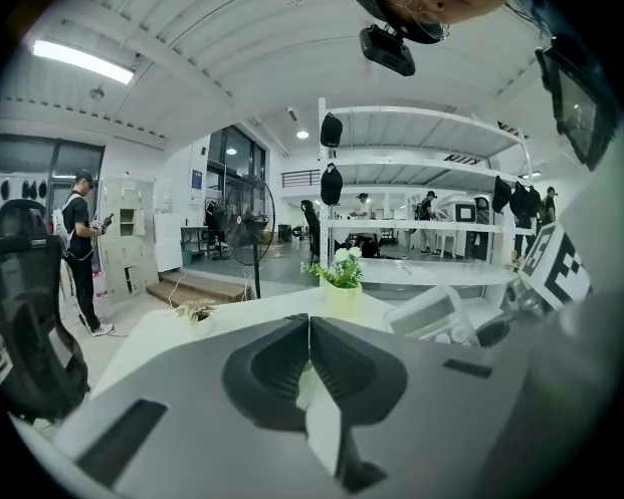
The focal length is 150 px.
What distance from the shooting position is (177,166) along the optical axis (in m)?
2.37

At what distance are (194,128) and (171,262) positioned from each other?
241.5 cm

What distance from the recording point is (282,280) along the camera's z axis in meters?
2.01

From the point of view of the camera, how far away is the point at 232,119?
166.1cm

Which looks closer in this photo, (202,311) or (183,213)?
(202,311)

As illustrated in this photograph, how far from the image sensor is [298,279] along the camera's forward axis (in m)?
2.05

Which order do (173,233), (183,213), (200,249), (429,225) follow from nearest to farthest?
(429,225) < (173,233) < (183,213) < (200,249)

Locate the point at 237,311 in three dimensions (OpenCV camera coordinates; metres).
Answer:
(-0.207, 0.176, 0.382)

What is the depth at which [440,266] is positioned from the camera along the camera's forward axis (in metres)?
1.09

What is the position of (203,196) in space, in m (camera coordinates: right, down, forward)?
(-2.755, -1.348, 3.224)

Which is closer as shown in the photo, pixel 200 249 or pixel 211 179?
pixel 200 249

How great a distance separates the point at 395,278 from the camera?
927mm

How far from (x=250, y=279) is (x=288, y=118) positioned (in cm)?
595.0

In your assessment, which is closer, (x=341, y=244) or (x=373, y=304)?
(x=373, y=304)

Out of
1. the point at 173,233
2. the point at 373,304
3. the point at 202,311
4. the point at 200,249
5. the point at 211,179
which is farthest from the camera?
the point at 211,179

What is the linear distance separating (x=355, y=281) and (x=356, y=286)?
0.049ft

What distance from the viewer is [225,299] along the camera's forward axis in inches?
64.78

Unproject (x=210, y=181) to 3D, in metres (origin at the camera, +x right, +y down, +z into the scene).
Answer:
(-3.006, -2.024, 3.742)

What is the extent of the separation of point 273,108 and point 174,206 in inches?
108.05

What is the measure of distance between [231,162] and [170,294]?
4.67 metres

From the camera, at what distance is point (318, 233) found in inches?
87.20

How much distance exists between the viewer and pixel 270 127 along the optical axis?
501.0 cm

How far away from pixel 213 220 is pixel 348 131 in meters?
3.77
